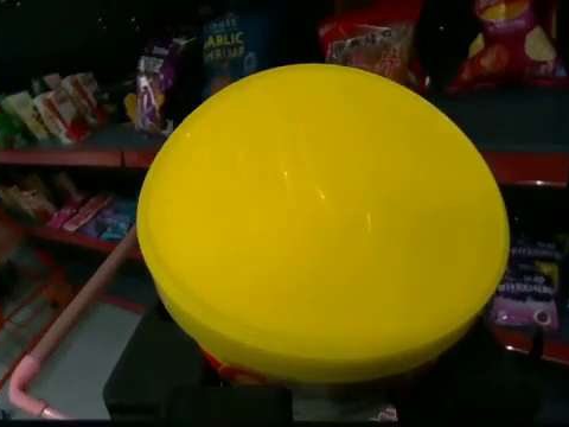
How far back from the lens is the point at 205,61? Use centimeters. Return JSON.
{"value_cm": 74.9}

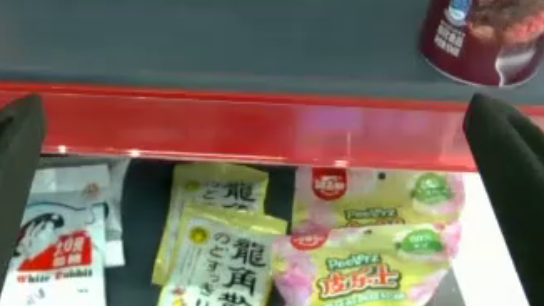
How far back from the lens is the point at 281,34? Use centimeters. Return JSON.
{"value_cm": 32.9}

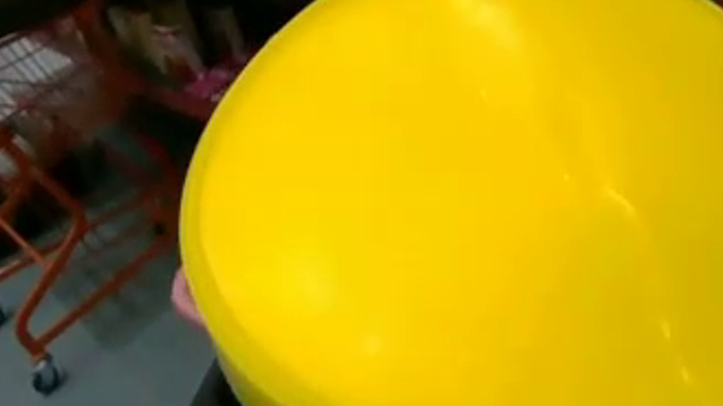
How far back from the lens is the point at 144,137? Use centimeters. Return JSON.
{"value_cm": 241.2}

